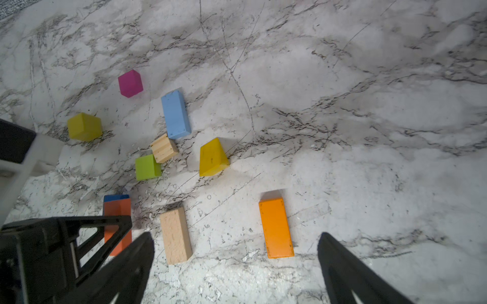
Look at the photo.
[request] Hey, quick one: is the light blue brick at pixel (x=173, y=100) or the yellow cube at pixel (x=85, y=130) closer to the gripper's fingertips?
[reply] light blue brick
[request] Image-frame direction for moving the magenta cube at pixel (x=129, y=80) into line with the gripper: left or right?
[reply] right
[request] Hey, if I nudge the gripper 20 inches forward, are the fingertips going to end up past the magenta cube at pixel (x=129, y=80)? (yes/no)
[reply] yes
[request] which way does the magenta cube at pixel (x=129, y=80) move in the image to get to the yellow cube at pixel (x=85, y=130), up or down?
[reply] down
